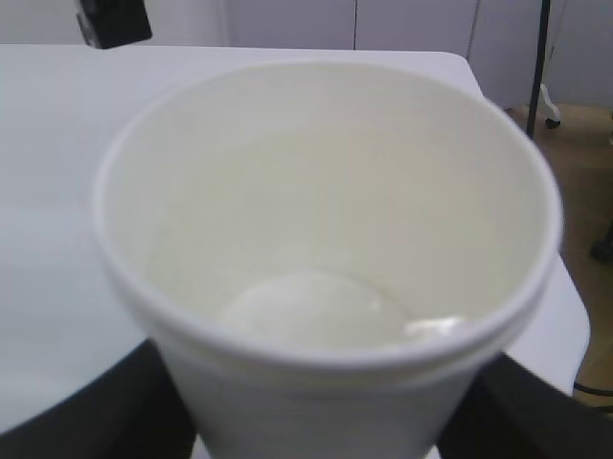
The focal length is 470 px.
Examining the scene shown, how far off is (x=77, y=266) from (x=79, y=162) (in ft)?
0.333

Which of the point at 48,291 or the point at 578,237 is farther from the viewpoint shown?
the point at 578,237

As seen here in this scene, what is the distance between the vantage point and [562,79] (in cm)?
158.8

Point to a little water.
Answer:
(310, 308)

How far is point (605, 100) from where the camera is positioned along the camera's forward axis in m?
1.636

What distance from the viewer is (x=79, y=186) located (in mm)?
276

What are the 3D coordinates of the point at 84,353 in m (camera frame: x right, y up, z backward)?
(-0.087, -0.055, -0.186)

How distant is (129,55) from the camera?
0.461 meters

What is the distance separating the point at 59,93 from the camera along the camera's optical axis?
38.7 cm

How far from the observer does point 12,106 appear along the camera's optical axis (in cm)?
36.7

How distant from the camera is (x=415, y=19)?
1325 mm

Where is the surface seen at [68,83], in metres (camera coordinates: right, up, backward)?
(-0.202, 0.111, -0.404)

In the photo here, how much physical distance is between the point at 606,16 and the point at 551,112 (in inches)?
12.50

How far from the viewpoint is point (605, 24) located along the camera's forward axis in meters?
1.471

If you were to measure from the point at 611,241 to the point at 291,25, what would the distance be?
984 millimetres

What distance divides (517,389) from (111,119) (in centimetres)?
34.3

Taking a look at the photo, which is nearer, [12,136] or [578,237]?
[12,136]

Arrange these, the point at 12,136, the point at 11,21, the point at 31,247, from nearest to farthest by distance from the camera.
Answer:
the point at 31,247, the point at 12,136, the point at 11,21
